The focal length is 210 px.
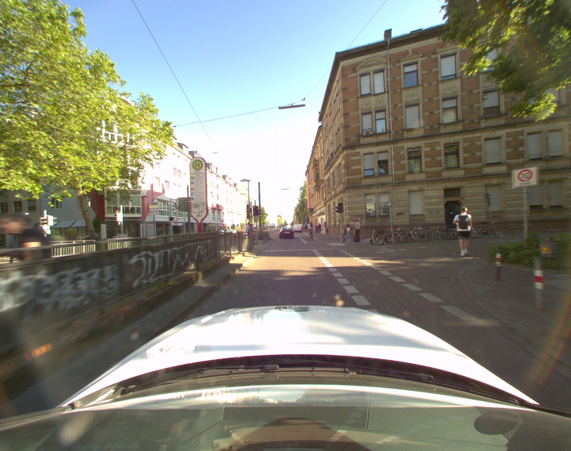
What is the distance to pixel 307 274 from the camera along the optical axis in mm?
6438

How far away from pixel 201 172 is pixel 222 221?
56658mm

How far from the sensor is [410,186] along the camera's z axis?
18.4 metres

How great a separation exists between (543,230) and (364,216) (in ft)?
41.4

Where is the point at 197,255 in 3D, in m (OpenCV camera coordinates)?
(-2.43, 0.82, 5.65)

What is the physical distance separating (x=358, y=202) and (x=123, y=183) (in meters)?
22.3

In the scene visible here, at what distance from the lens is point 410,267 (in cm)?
689

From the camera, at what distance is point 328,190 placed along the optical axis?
2895 cm

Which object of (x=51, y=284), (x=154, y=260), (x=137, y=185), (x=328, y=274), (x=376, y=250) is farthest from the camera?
(x=137, y=185)

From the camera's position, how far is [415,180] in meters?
18.2

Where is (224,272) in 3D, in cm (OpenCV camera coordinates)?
(-188, 140, 622)

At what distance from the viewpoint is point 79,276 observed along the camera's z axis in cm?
251

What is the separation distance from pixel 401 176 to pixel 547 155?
9.90 m

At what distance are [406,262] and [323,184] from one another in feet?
86.7

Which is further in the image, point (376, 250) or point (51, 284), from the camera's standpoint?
point (376, 250)

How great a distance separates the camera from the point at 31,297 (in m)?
2.02

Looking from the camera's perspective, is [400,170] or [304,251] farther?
[400,170]

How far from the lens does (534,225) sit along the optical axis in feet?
52.7

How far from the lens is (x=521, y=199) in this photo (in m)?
16.3

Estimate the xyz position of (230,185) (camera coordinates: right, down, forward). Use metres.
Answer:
(-19.19, -12.49, 69.59)

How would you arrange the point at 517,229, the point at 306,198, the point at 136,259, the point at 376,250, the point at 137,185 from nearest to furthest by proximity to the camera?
1. the point at 136,259
2. the point at 376,250
3. the point at 517,229
4. the point at 137,185
5. the point at 306,198

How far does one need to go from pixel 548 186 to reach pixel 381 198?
1158 cm

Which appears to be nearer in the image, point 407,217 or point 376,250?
point 376,250
